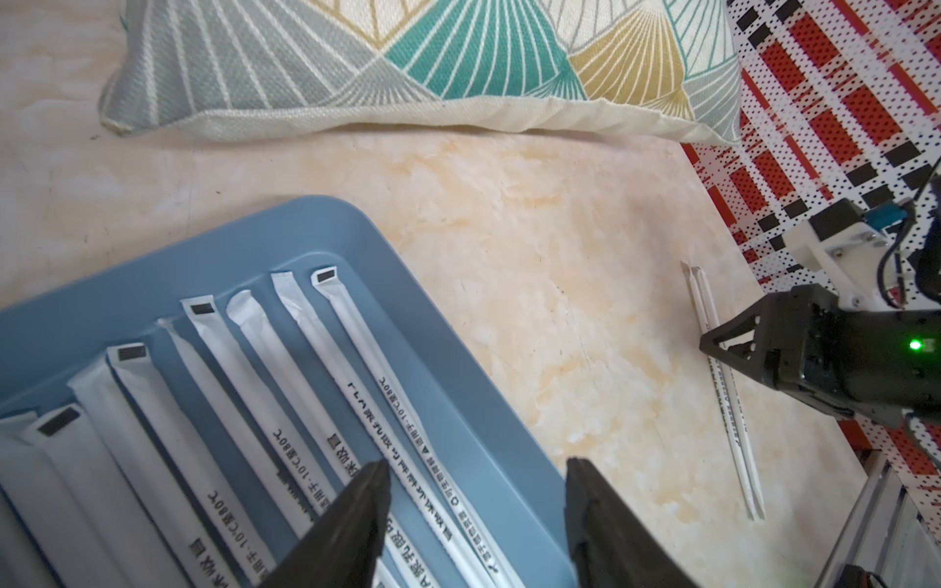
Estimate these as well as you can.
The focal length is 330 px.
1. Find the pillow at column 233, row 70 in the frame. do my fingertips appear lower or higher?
The fingertips are lower in the frame.
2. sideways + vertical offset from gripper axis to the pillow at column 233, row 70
Go 8.9 cm left and 10.1 cm up.
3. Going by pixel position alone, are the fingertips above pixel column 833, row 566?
Yes.
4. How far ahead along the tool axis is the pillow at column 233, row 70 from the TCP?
That'd be 8.1 cm.
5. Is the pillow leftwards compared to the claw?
yes
